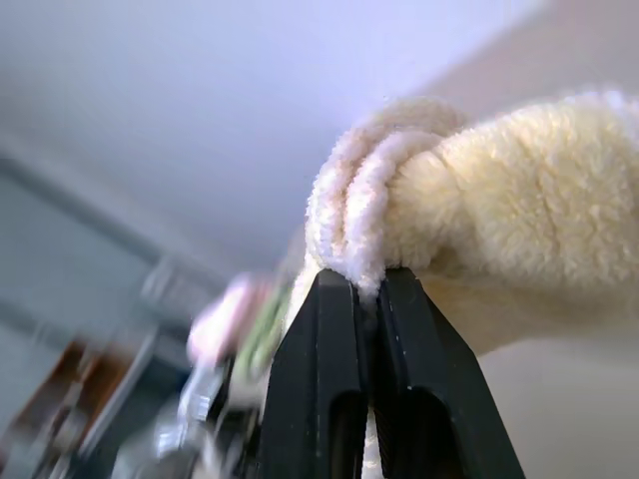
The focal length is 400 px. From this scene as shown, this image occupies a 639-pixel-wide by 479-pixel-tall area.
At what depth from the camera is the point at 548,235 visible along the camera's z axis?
0.08m

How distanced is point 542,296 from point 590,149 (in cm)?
3.3

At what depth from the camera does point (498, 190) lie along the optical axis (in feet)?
0.27

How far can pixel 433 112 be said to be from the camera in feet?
0.32

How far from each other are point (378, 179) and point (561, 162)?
38 millimetres

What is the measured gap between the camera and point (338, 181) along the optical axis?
85 mm

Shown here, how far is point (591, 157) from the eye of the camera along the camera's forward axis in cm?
7.8

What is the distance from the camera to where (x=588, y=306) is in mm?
86

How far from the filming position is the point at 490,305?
9.4 centimetres

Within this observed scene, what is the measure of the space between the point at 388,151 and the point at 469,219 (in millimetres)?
23

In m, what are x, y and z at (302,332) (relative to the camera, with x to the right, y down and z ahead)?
(-0.002, 0.017, 0.069)

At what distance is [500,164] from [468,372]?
0.149 ft

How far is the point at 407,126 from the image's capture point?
9.4 centimetres

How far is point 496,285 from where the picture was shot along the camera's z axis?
8.9cm

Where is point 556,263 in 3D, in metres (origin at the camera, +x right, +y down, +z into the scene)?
(0.050, 0.005, 0.081)

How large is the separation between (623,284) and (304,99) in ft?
2.77

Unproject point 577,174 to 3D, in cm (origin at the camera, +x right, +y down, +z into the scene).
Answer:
(5.4, -1.3, 7.9)

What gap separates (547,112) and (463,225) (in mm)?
32
